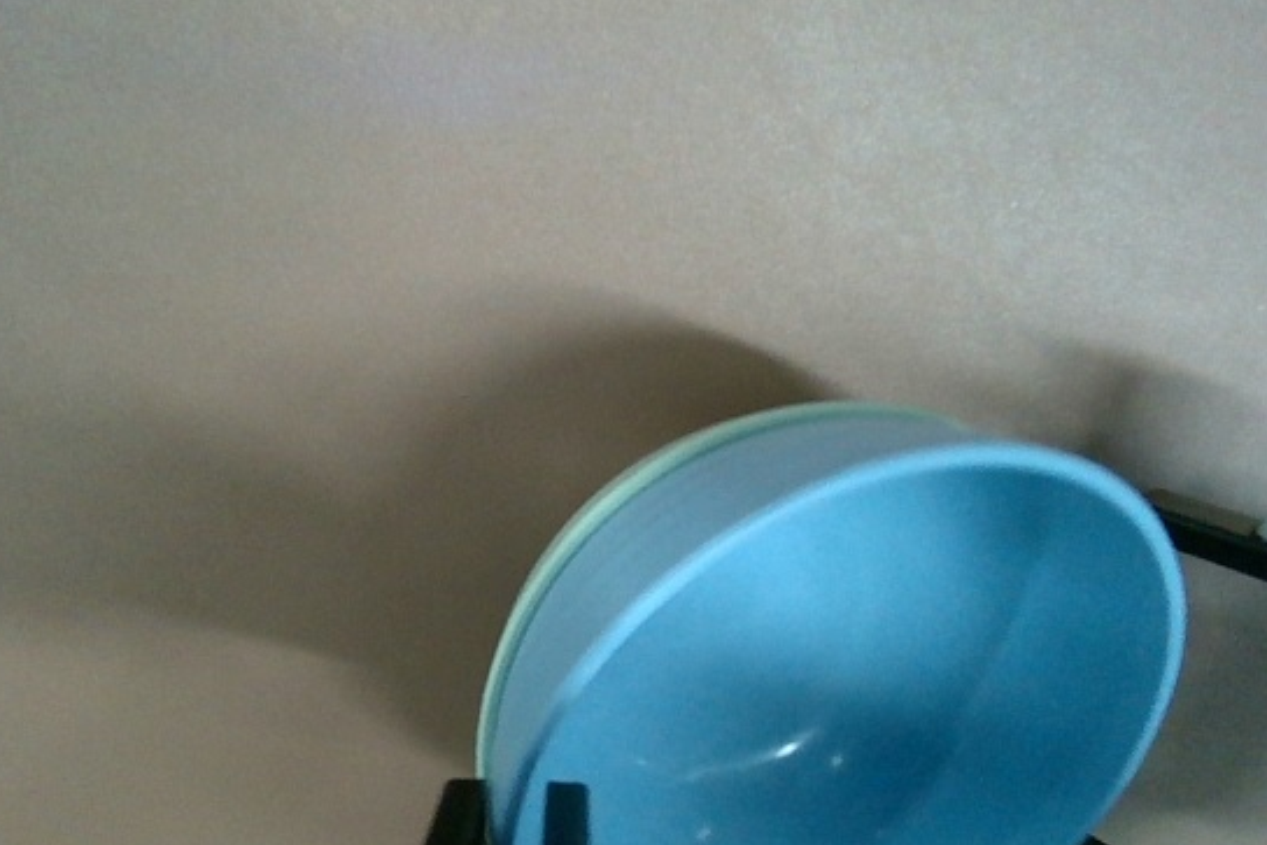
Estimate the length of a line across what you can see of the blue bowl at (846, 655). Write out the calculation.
Real span ~ 12.4 cm
Edge pixels: (488, 688), (1168, 697)
Span in the image = sqrt((1168 - 488)**2 + (697 - 688)**2) = 680 px
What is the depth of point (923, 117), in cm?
17.9
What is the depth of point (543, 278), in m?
0.188
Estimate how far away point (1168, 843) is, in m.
0.280
